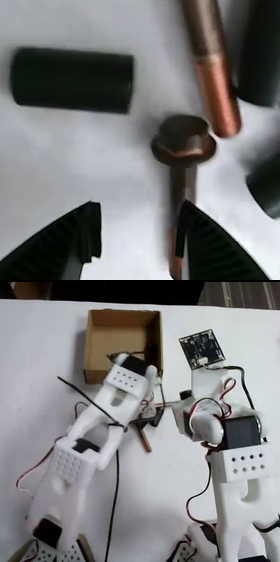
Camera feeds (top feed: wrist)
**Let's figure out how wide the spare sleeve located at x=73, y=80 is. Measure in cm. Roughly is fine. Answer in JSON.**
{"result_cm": 2}

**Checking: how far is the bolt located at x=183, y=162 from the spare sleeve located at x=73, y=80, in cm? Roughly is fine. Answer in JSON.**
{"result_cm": 4}

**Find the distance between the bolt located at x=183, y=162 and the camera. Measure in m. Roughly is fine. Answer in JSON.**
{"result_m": 0.13}

